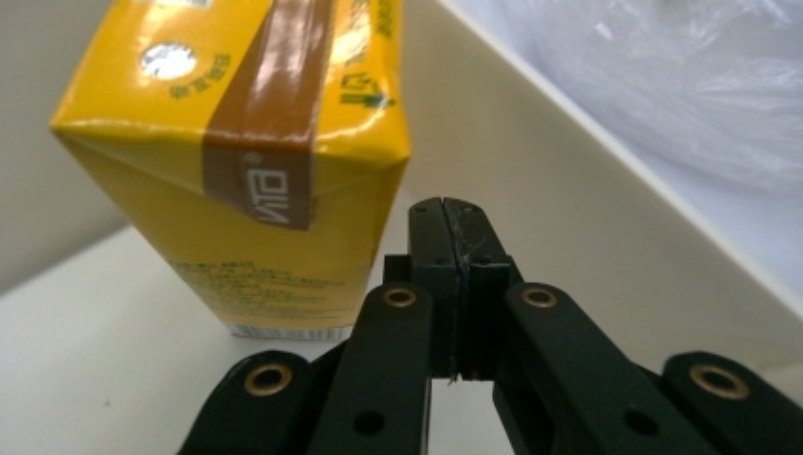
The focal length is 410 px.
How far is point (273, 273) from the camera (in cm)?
8.5
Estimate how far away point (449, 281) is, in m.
0.08
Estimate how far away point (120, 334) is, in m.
0.14
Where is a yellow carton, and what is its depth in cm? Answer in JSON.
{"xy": [235, 162], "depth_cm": 5.0}
